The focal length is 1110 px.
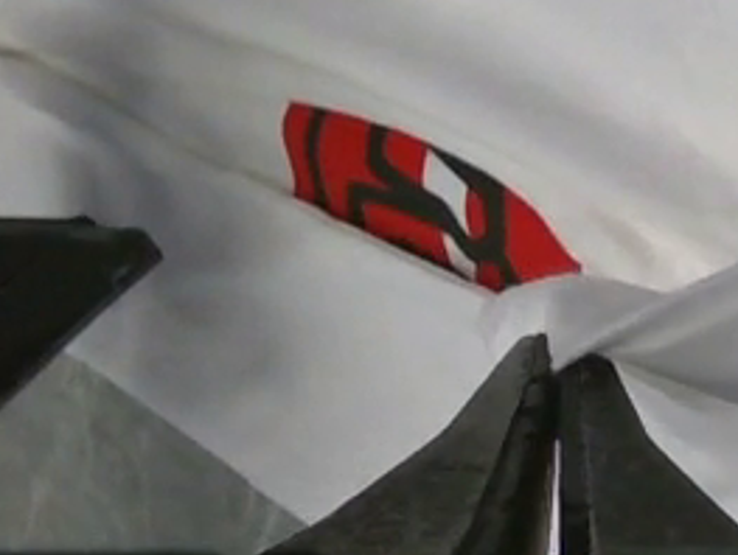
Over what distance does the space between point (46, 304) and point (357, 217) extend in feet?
0.312

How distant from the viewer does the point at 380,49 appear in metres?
0.316

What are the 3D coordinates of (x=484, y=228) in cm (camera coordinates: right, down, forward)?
(3.1, -1.3, 29.6)

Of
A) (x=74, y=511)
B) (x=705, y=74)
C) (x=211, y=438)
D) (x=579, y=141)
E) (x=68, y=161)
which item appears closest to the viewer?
(x=705, y=74)

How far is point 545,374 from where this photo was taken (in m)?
0.125

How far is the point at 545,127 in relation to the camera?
0.274 meters

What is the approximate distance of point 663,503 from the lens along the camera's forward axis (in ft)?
0.282

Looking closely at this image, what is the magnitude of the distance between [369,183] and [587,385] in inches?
8.50

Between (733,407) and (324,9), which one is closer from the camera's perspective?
(733,407)

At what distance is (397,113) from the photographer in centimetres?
31.6

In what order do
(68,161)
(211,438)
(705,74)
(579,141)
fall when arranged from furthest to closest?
(68,161) > (211,438) > (579,141) > (705,74)

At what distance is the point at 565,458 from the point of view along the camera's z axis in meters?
0.099

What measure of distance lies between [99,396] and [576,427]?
1.407 ft

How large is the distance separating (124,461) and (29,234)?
0.588ft

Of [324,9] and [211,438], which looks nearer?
[324,9]

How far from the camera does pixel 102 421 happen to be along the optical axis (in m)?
0.516

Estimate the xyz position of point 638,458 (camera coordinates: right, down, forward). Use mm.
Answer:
(24, 16, 96)

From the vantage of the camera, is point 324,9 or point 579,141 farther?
point 324,9

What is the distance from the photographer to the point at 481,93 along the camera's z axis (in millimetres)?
289

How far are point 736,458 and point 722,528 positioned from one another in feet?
0.583

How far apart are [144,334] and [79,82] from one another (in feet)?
0.334

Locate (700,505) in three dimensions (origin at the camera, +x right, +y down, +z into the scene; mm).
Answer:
(26, 18, 85)

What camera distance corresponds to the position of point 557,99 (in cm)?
27.0
